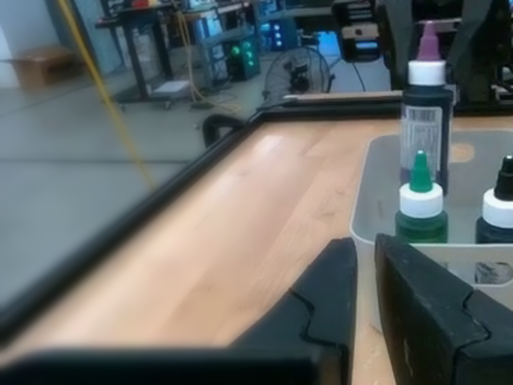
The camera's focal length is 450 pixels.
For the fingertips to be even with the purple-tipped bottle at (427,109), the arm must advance twenty centimetres.
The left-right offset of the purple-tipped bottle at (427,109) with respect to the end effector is six centimetres to the right.
